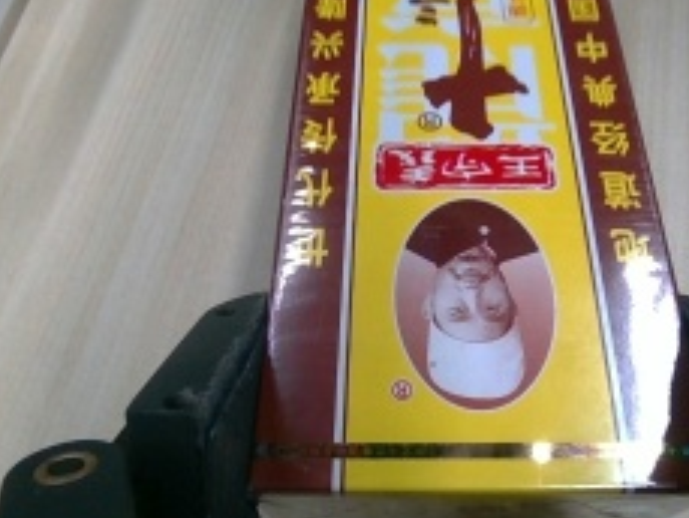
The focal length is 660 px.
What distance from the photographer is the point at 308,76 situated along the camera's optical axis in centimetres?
10.7

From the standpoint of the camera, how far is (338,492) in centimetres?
7.2

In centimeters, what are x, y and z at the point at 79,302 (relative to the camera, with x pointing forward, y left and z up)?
(14.9, 5.7, -1.0)

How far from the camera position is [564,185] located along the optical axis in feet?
0.30

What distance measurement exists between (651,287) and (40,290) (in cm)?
12.7

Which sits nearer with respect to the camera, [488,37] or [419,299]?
[419,299]

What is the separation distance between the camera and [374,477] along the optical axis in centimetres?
7.2

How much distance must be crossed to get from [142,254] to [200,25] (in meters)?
0.07

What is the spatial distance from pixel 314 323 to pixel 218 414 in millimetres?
19

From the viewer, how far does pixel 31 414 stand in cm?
13.9

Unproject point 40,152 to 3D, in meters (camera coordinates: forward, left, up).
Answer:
(0.169, 0.073, 0.026)

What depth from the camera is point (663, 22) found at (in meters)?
0.17

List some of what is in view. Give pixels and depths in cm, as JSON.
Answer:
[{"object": "box", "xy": [473, 239], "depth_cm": 8.8}]

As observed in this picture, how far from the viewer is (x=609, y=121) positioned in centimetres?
9.6

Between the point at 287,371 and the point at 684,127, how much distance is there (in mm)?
130

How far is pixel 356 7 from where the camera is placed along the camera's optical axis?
118 mm

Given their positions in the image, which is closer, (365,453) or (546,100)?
(365,453)

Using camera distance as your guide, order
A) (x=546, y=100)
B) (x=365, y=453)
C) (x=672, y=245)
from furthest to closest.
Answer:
(x=672, y=245), (x=546, y=100), (x=365, y=453)
